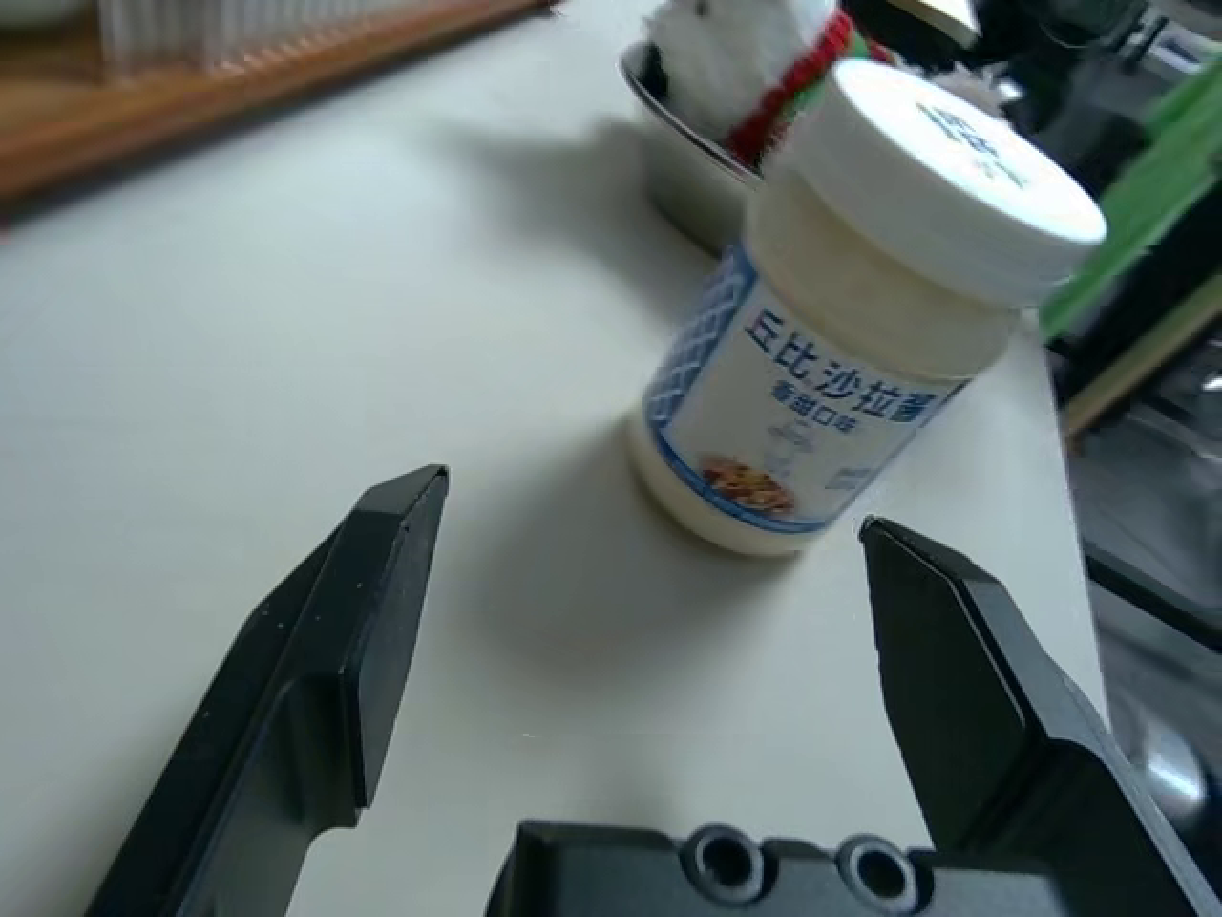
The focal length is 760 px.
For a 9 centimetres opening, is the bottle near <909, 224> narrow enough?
Yes
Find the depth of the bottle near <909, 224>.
12.7 centimetres
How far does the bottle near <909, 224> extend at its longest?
10.7 centimetres
